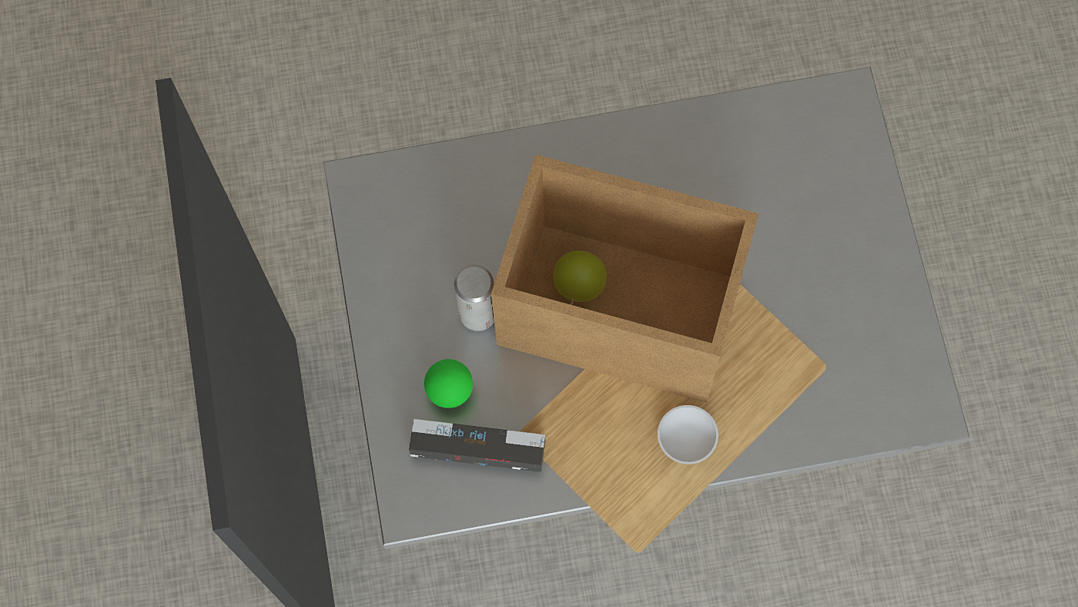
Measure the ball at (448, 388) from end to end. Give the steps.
True size: about 6.5 cm
Edge pixels: (448, 359), (448, 407)
Size in pixels = 407 - 359 = 48 px
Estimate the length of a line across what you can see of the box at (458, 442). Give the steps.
True size: about 17.9 cm
Edge pixels: (411, 437), (543, 453)
Size in pixels = sqrt((543 - 411)^2 + (453 - 437)^2) = 133 px
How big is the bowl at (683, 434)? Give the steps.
True size: about 8.1 cm
Edge pixels: (657, 434), (718, 434)
Size in pixels = 718 - 657 = 61 px
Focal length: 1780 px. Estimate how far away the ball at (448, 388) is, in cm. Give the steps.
Distance from the camera = focal length * true size / size in pixels = 1780 * 6.5 / 48 = 241.0 cm
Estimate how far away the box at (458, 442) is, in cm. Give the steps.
Distance from the camera = focal length * true size / size in pixels = 1780 * 17.9 / 133 = 239.6 cm
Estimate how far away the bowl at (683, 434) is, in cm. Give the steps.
Distance from the camera = focal length * true size / size in pixels = 1780 * 8.1 / 61 = 236.4 cm
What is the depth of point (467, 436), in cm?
239.4
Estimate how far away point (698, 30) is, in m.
3.514
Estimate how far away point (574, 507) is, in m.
2.402
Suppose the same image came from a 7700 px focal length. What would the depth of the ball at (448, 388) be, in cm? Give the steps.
Distance from the camera = focal length * true size / size in pixels = 7700 * 6.5 / 48 = 1042.7 cm
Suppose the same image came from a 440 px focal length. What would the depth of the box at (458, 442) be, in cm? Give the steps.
Distance from the camera = focal length * true size / size in pixels = 440 * 17.9 / 133 = 59.2 cm
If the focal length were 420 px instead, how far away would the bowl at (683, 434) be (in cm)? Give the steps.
Distance from the camera = focal length * true size / size in pixels = 420 * 8.1 / 61 = 55.8 cm
